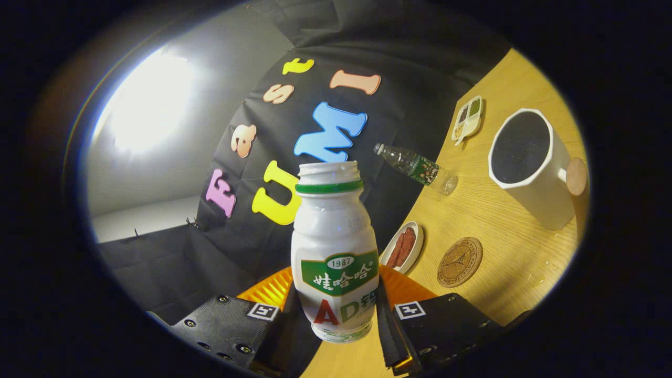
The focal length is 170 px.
[request] What's the distance from my viewpoint to the spot at pixel <233, 159> (m)? Roughly is fine.
[reply] 0.91 m
[request] What's the distance from my viewpoint to the spot at pixel <443, 138> (m)? Roughly is fine.
[reply] 0.64 m
[request] What's the distance from my viewpoint to the spot at pixel <201, 243> (m)? Roughly is fine.
[reply] 0.86 m
[request] What's the distance from my viewpoint to the spot at pixel <210, 130> (m)? Roughly is fine.
[reply] 0.89 m
[request] What's the distance from my viewpoint to the spot at pixel <355, 174> (m)? Roughly is fine.
[reply] 0.09 m
[request] What's the distance from my viewpoint to the spot at pixel <396, 201> (m)? Roughly is fine.
[reply] 0.72 m
[request] What's the distance from my viewpoint to the spot at pixel <311, 167> (m)? Roughly is fine.
[reply] 0.09 m
[request] Say how far the spot at pixel <201, 243> is from the spot at pixel <355, 174>. [m] Roughly is fine.
[reply] 1.31 m
